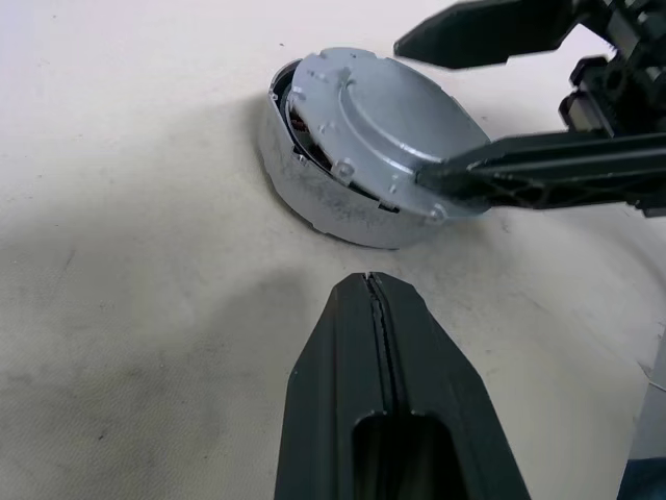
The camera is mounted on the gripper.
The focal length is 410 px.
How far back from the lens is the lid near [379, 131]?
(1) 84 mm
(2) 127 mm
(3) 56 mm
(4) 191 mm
2
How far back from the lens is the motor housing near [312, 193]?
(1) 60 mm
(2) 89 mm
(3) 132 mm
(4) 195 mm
3
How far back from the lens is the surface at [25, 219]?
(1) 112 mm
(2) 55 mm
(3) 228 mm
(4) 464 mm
1
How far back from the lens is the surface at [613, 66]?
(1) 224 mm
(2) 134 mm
2
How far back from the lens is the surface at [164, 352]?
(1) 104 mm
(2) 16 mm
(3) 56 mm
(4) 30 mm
1
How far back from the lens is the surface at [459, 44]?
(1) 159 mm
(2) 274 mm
1
